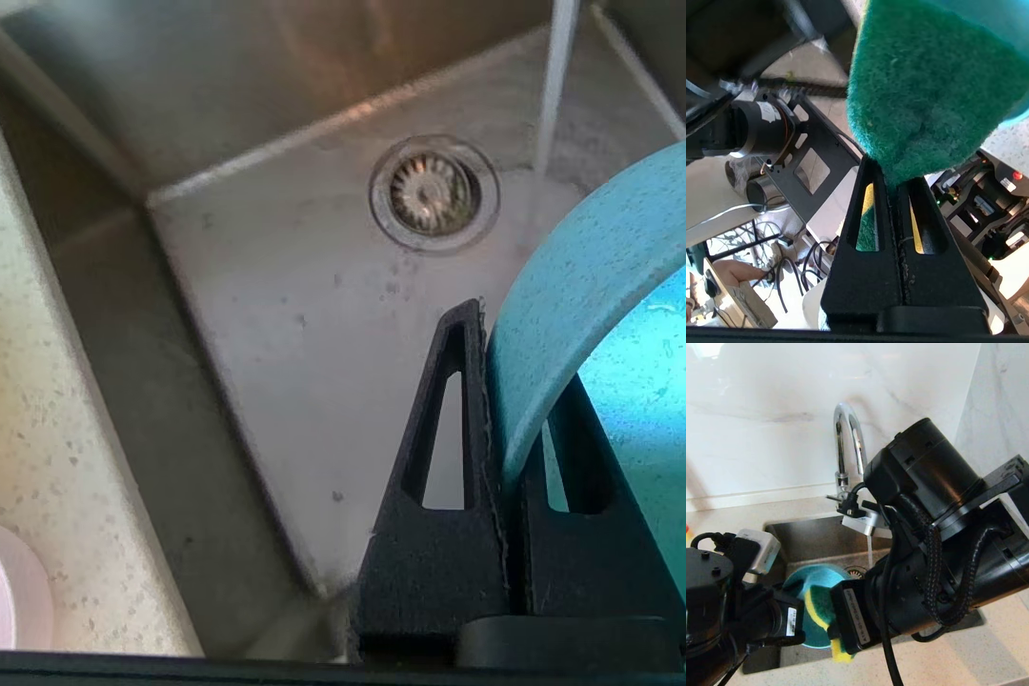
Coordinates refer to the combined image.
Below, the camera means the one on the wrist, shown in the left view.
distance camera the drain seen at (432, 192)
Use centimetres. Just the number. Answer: 58.5
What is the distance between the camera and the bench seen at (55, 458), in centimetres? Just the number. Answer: 28.3
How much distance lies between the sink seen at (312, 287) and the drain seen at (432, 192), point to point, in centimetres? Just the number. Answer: 14.6
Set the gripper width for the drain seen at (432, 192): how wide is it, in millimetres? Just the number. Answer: 122
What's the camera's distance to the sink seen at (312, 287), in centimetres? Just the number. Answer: 55.3
